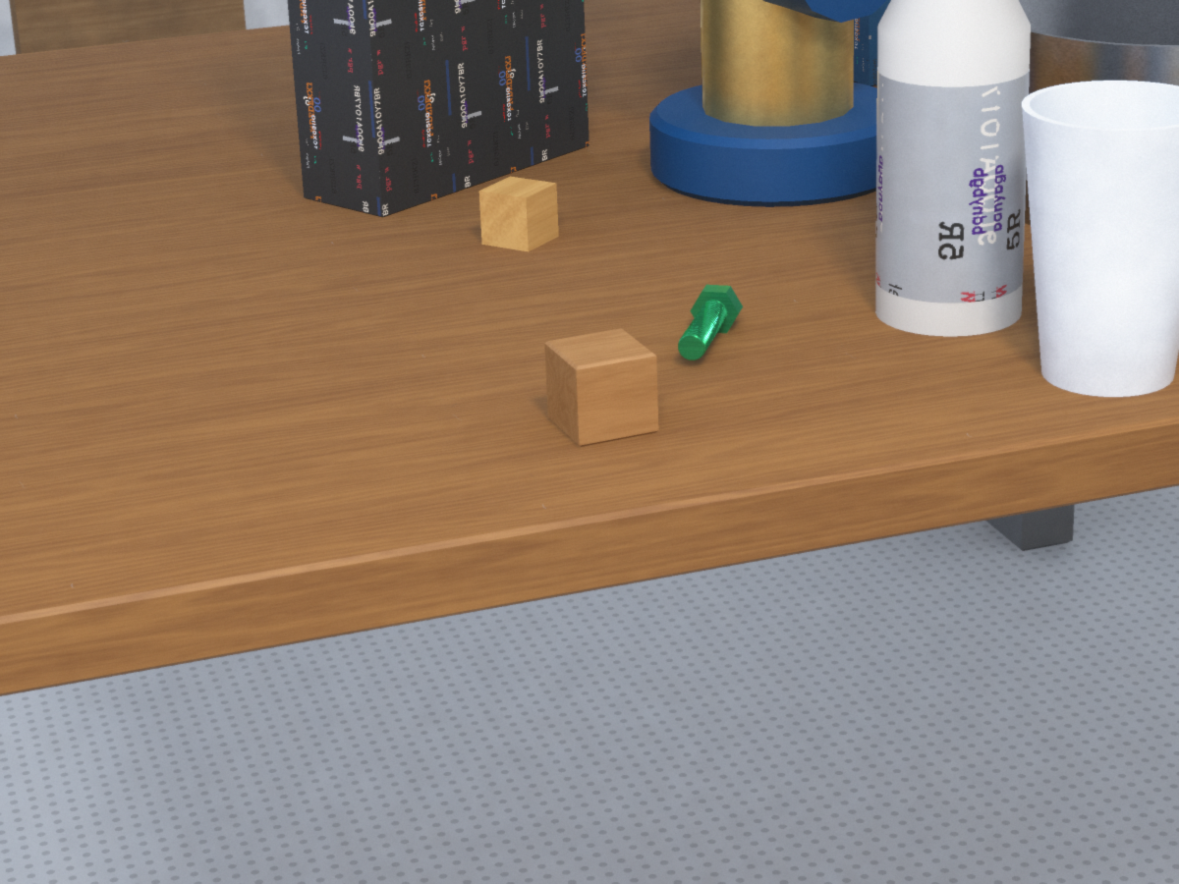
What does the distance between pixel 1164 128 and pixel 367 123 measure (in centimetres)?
44.3

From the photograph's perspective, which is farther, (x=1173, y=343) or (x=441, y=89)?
(x=441, y=89)

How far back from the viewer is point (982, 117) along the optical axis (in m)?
1.03

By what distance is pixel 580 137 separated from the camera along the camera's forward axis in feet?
4.44

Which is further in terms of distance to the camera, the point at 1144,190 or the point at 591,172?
the point at 591,172

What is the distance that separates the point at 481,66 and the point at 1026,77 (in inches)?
13.44

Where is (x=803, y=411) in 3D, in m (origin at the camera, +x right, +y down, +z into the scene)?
(0.085, -0.012, 0.992)

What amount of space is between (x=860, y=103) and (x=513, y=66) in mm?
181

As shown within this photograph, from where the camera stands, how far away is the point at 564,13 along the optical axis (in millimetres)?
1320

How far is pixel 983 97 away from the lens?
3.365 feet

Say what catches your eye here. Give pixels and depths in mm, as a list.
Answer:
- cube (519, 213): 1188 mm
- cup (1105, 233): 962 mm

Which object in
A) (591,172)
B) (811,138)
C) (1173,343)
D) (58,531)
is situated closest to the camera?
(58,531)

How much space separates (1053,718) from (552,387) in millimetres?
1358

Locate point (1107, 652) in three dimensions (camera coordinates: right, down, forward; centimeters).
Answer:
(49.0, 19.9, 235.3)

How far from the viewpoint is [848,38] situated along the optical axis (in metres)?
1.26

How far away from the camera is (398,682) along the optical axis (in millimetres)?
2350

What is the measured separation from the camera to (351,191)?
1262 mm

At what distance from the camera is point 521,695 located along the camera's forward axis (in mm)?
2316
